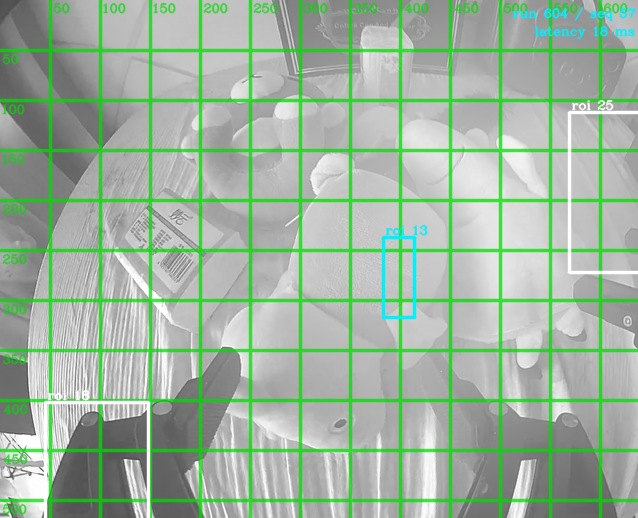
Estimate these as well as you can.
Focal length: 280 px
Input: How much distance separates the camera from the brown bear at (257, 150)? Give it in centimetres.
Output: 18.0 cm
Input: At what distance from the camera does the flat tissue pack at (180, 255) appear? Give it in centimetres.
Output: 19.2 cm
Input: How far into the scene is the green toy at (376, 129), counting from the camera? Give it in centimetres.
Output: 22.5 cm
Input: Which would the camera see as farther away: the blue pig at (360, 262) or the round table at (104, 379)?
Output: the round table
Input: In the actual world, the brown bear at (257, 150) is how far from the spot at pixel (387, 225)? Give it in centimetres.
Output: 10.6 cm
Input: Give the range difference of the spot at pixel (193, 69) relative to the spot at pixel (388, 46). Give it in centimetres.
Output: 21.4 cm
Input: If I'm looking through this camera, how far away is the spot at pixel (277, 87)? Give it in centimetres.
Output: 19.6 cm
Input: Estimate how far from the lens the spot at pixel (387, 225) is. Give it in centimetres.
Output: 13.7 cm
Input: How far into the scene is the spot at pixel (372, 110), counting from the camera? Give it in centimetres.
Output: 23.3 cm
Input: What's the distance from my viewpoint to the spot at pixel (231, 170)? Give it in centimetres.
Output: 17.9 cm
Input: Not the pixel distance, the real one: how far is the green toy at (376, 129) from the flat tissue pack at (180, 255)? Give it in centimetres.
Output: 19.5 cm
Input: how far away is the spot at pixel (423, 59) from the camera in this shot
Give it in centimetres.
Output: 32.5 cm
